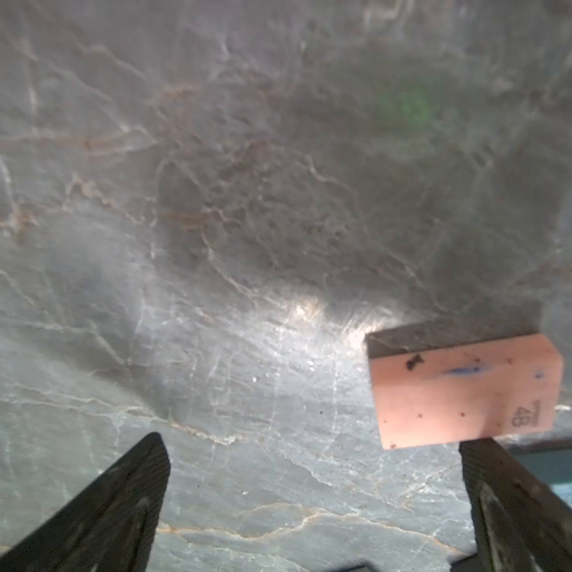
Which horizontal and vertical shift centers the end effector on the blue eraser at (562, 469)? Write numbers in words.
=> Right seven centimetres; down zero centimetres
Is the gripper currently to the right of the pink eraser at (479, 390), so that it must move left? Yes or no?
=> No
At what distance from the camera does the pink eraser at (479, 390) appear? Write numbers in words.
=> Eight centimetres
